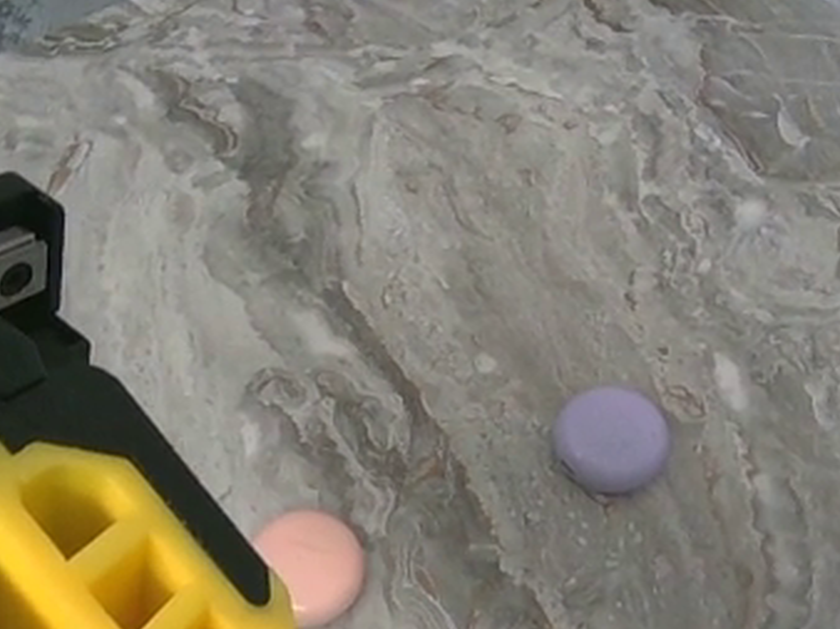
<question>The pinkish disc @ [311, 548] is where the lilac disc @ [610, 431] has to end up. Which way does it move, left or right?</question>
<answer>left</answer>
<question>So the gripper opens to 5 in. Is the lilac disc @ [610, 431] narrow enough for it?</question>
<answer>yep</answer>
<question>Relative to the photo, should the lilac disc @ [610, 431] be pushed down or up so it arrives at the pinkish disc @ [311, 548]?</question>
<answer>down</answer>
